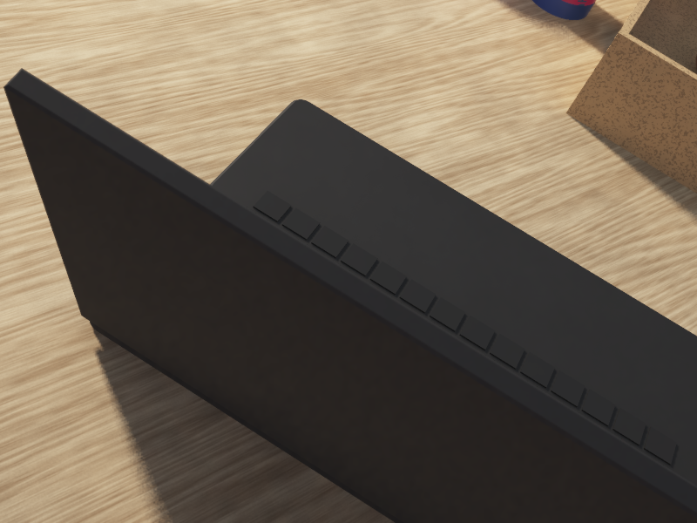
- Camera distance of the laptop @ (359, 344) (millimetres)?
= 275
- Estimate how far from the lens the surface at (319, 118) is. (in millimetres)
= 576
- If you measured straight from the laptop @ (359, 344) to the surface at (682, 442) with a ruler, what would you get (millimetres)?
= 299
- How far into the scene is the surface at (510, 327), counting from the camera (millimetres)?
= 517
